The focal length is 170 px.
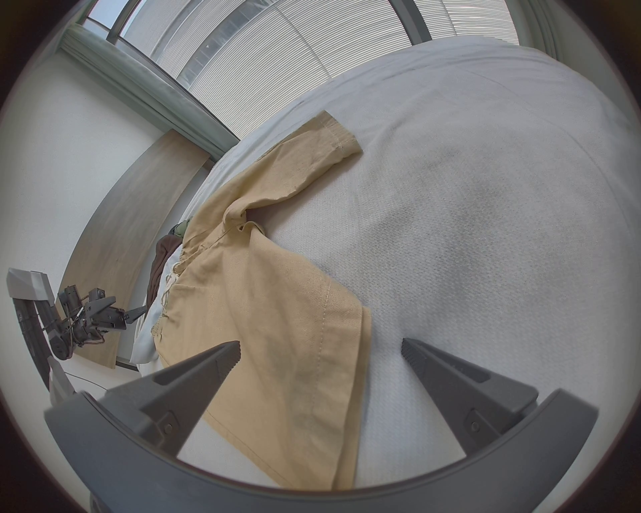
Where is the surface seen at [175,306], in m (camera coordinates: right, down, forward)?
(-0.296, 0.102, 0.284)

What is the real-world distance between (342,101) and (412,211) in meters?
0.371

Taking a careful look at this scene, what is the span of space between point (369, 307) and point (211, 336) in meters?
0.200

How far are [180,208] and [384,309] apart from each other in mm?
1300

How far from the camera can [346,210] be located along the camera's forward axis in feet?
0.478

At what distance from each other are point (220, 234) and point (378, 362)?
28.7 centimetres

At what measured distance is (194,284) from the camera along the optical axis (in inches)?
10.43

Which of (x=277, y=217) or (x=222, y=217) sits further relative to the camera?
(x=222, y=217)

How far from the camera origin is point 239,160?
0.530 metres

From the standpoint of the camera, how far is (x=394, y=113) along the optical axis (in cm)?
17.5

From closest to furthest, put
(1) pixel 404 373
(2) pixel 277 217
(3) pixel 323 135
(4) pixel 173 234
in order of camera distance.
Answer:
(1) pixel 404 373
(2) pixel 277 217
(3) pixel 323 135
(4) pixel 173 234

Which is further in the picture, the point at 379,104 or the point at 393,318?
the point at 379,104

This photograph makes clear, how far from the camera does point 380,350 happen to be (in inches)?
3.35

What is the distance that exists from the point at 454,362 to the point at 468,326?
0.023 meters

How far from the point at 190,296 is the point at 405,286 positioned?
1.126ft

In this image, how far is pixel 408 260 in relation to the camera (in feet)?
0.320

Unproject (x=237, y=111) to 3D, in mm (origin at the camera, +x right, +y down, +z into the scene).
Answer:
(-562, -992, 894)

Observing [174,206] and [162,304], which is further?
[174,206]

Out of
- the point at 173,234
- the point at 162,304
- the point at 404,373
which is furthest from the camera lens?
the point at 173,234

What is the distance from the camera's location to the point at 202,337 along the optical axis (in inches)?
7.72

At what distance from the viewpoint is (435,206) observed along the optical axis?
0.323 feet

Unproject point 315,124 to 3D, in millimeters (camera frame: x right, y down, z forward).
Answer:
(-9, -258, 286)

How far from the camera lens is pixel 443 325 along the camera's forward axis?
7.2 cm
